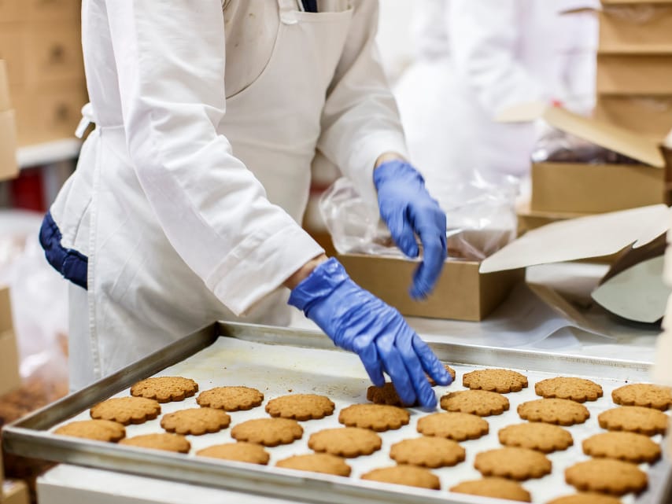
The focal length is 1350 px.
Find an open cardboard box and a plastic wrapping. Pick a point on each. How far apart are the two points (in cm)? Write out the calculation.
Open cardboard box: at (505, 263), depth ≈ 149.5 cm
Plastic wrapping: at (457, 200), depth ≈ 170.7 cm
Offset in the image plane ≈ 8.8 cm
Depth offset = 170.7 - 149.5 = 21.2 cm
Total distance = sqrt(offset in the image plane^2 + depth offset^2) = sqrt(8.8^2 + 21.2^2) = 23.0 cm
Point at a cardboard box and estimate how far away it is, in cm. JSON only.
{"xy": [446, 293], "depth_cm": 156.5}
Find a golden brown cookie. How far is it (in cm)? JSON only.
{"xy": [607, 476], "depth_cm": 110.0}
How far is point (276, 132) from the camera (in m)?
1.470
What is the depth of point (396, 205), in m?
1.451
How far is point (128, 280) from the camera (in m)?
1.425
